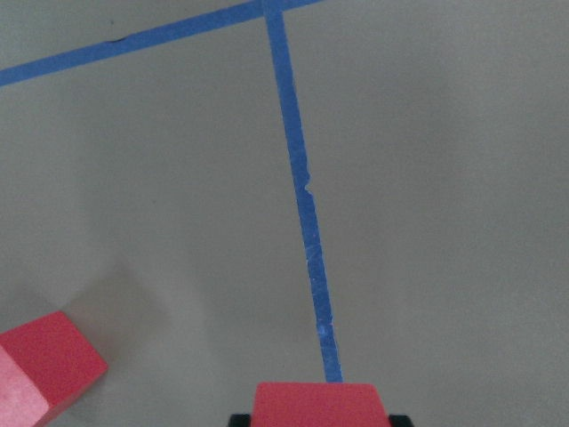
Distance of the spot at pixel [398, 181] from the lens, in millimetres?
222
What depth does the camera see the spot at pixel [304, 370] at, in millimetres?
239
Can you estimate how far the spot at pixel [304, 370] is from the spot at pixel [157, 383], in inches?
3.7
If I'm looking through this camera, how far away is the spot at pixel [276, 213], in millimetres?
235
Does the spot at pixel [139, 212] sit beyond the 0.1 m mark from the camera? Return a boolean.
True
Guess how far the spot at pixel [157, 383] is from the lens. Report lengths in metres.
0.257
